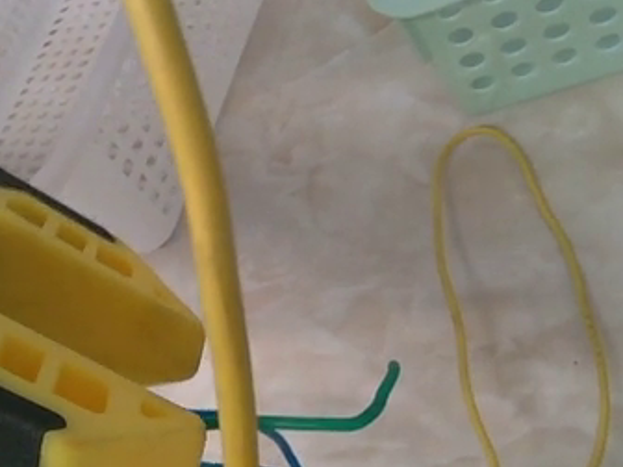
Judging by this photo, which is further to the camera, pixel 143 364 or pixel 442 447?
pixel 442 447

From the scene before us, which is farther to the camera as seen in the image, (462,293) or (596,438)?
(462,293)

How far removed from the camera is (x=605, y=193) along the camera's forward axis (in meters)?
0.270

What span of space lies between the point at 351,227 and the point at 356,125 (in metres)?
0.052

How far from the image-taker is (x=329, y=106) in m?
0.348

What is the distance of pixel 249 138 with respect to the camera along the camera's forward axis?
0.363m

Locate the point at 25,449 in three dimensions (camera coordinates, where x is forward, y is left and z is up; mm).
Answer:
(104, 43, -32)

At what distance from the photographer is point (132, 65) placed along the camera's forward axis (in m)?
0.282

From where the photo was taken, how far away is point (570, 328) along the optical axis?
254 mm

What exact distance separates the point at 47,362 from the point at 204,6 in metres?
0.250

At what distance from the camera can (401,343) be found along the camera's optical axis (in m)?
0.279

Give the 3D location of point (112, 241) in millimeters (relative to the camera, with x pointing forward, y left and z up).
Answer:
(178, 50, -2)

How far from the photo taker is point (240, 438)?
66 millimetres

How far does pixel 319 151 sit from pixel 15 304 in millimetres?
198

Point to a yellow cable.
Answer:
(162, 82)

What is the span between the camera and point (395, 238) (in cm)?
30.0

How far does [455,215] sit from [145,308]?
0.159 meters

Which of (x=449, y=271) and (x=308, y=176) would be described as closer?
(x=449, y=271)
